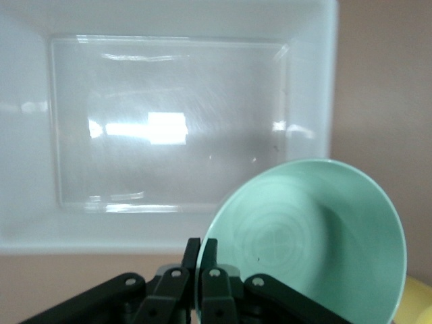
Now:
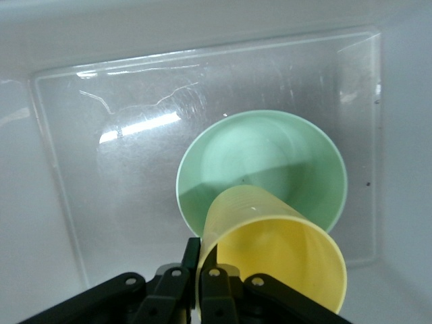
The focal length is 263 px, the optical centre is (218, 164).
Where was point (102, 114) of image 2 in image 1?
[95, 73]
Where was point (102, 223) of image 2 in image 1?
[81, 154]
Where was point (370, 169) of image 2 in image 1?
[279, 139]
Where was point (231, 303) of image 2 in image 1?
on the gripper
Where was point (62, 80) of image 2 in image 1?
[70, 45]
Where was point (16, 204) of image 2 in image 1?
[22, 122]
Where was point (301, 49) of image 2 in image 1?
[238, 50]
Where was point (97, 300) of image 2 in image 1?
on the gripper
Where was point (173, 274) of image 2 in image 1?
on the gripper
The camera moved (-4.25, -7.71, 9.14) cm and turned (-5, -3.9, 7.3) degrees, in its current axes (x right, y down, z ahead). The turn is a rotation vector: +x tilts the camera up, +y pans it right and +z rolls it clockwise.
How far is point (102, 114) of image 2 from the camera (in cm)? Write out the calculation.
Match in image 1: (95, 73)
Lens distortion: small
With the camera's turn undone = (95, 73) rotated by (5, 3.9, -7.3) degrees = (101, 65)
Parallax in y = 65 − 114 = -49 px
Pixels from centre = 65 − 164 = -99 px
Depth = (focal length × move down − pixels from centre × move ahead) / parallax = (263 × (-7.71) − (-99) × 9.14) / (-49) = (-2027.73 − (-904.86)) / (-49) = -1122.87 / (-49) = 22.9 cm
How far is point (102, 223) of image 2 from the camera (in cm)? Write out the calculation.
Match in image 1: (81, 154)
Lens distortion: small
With the camera's turn undone = (81, 154) rotated by (5, 3.9, -7.3) degrees = (101, 148)
Parallax in y = 148 − 223 = -75 px
Pixels from centre = 148 − 164 = -16 px
Depth = (focal length × move down − pixels from centre × move ahead) / parallax = (263 × (-7.71) − (-16) × 9.14) / (-75) = (-2027.73 − (-146.24)) / (-75) = -1881.49 / (-75) = 25.1 cm
